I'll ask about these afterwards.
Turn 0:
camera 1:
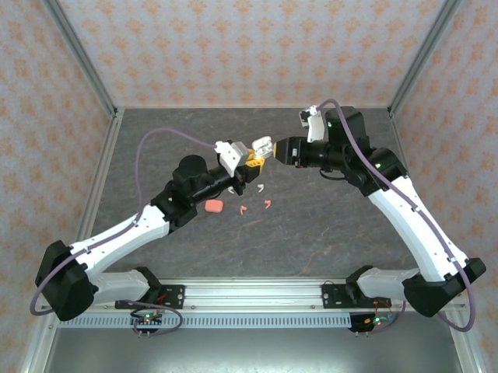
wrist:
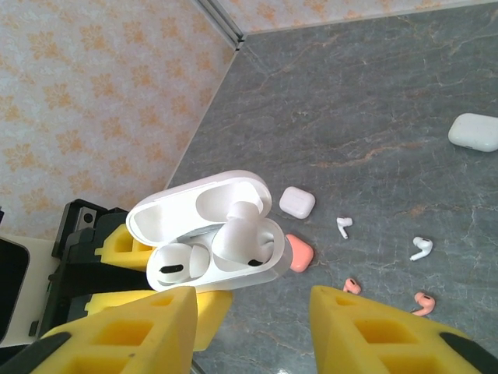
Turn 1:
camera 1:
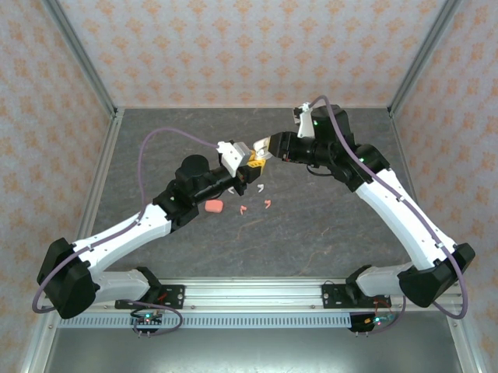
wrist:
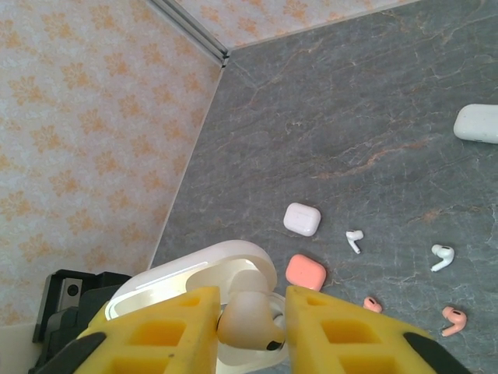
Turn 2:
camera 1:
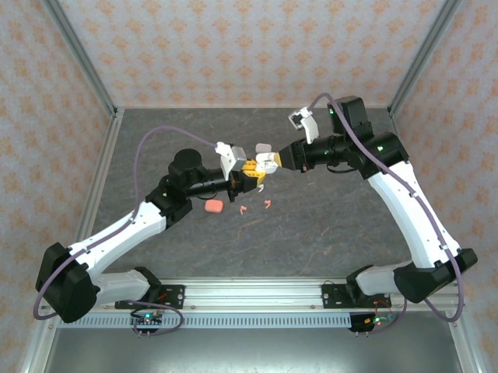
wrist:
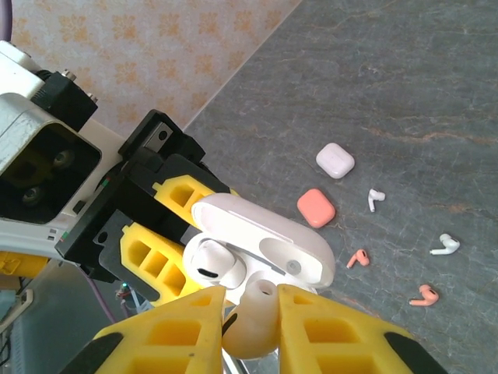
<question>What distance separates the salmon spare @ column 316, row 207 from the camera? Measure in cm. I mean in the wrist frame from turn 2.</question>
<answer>The distance between the camera and the salmon spare @ column 316, row 207 comes out to 46.2 centimetres.</answer>
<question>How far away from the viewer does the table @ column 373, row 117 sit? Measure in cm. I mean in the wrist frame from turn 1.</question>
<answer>The table @ column 373, row 117 appears at a camera distance of 46.6 centimetres.</answer>
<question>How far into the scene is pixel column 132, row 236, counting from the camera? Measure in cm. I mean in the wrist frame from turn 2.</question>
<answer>From where the picture was taken, pixel column 132, row 236 is about 14.9 centimetres away.</answer>
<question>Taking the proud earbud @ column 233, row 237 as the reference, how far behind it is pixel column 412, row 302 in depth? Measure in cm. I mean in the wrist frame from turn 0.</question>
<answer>The front-to-back separation from the proud earbud @ column 233, row 237 back to pixel column 412, row 302 is 25.8 centimetres.</answer>
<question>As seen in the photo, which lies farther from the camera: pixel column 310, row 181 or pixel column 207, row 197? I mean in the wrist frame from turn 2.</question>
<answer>Between pixel column 207, row 197 and pixel column 310, row 181, the one that lies farther from the camera is pixel column 310, row 181.</answer>
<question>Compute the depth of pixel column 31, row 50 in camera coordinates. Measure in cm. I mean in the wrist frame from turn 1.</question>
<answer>The photo places pixel column 31, row 50 at a depth of 57.2 centimetres.</answer>
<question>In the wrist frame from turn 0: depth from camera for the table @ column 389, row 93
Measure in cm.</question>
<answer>The distance from the camera to the table @ column 389, row 93 is 49.4 centimetres.</answer>
